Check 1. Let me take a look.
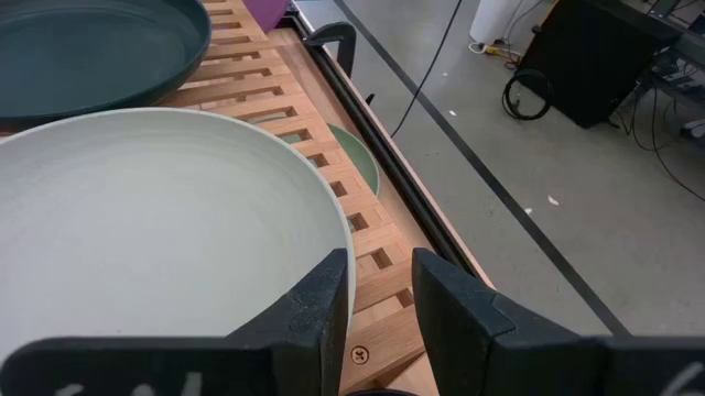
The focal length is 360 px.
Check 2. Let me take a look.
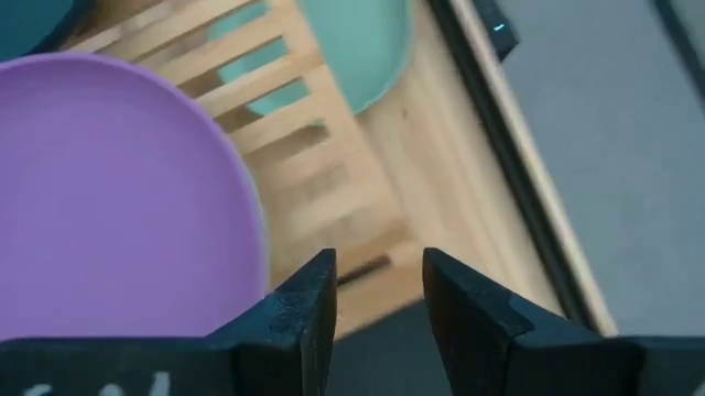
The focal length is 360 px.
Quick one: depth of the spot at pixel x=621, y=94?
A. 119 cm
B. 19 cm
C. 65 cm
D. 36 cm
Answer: A
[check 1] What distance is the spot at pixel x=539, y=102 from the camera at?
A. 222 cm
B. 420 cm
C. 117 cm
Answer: A
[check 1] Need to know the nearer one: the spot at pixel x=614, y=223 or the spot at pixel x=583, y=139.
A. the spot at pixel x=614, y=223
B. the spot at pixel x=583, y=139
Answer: A
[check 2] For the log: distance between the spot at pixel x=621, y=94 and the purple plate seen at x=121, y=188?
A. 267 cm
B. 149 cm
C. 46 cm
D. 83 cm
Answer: B
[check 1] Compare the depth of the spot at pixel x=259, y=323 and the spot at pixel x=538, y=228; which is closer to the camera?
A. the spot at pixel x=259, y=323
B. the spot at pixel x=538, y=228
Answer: A
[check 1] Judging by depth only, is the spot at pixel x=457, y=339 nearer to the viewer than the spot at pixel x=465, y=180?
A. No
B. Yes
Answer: B
